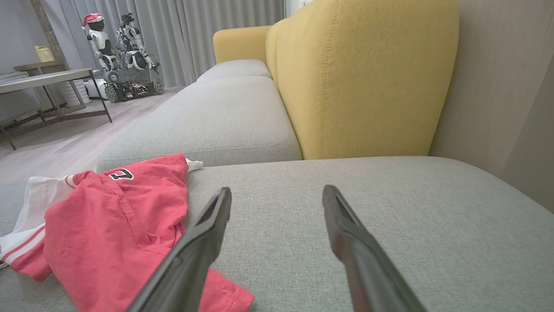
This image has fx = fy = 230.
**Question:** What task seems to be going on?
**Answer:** Picking up clothing from a sofa

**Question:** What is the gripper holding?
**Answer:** Nothing

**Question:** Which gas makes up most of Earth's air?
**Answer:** Nitrogen

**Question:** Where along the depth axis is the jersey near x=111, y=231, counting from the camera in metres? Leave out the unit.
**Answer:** 0.20

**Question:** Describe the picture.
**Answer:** A gripper's two dark fingers are open above a grey sofa seat with a crumpled red and white garment on it, with a yellow backrest, tables and robots beyond.

